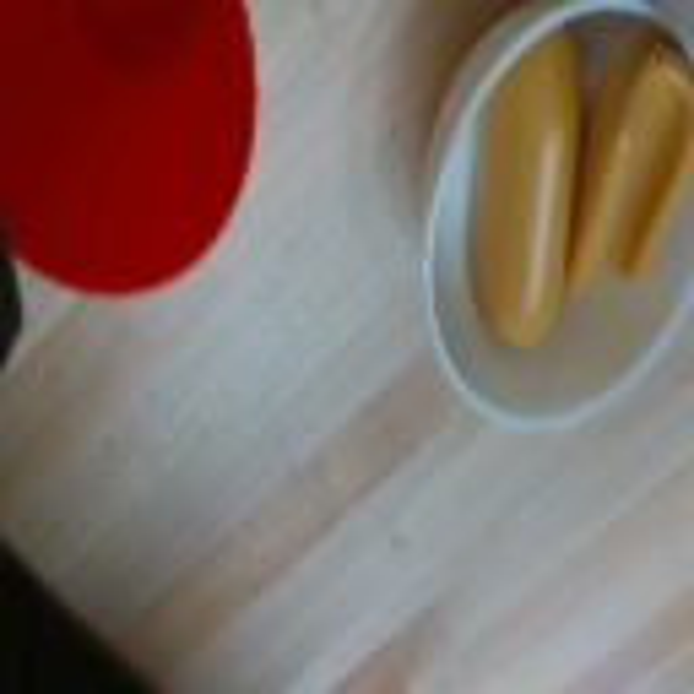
> please estimate depth for point (322,631)
In m, please. Number only.
0.368
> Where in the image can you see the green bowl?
Can't see any green bowl.
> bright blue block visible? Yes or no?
No.
> Where in the image can you see a white bowl?
(528,387)
> Between point (67,566) and point (479,637), which is at greater depth?
point (479,637)
